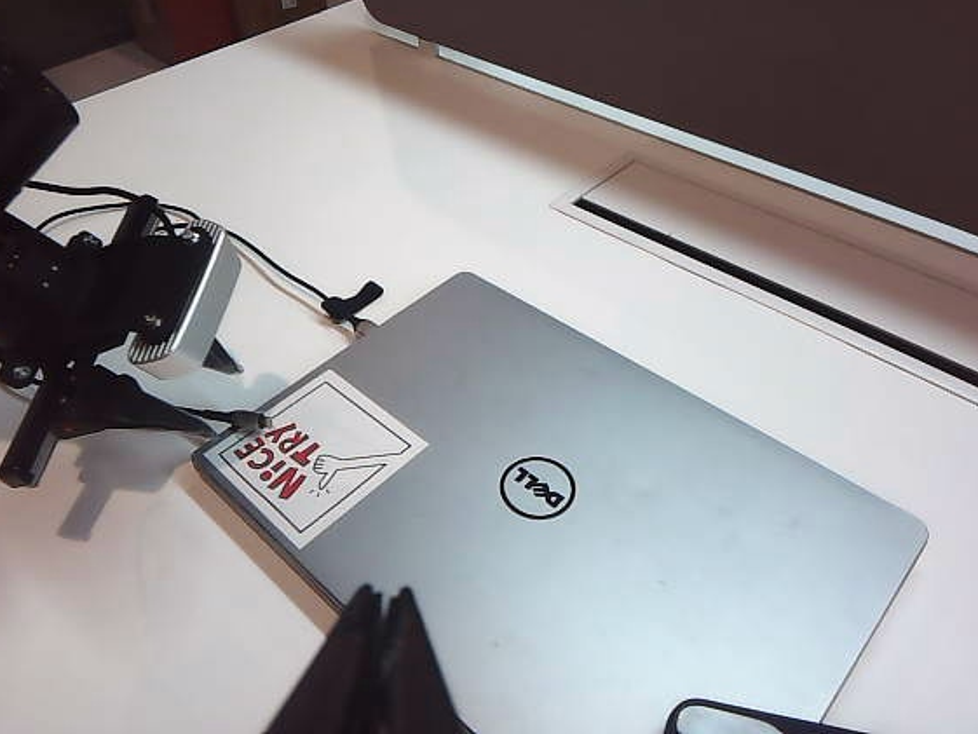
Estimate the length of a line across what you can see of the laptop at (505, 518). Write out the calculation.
Physical span ≈ 32.5 cm
Edge pixels: (279, 394), (834, 700)
Apparent span = √((834 - 279)² + (700 - 394)²) = 634 px
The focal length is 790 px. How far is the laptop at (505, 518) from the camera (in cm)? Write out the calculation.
Depth = focal length × physical span / apparent span = 790 × 32.5 / 634 = 40.5 cm
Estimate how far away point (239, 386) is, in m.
0.51
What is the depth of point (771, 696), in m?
0.34
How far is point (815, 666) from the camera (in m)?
0.35
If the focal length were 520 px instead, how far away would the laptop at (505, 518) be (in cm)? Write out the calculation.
Depth = focal length × physical span / apparent span = 520 × 32.5 / 634 = 26.7 cm
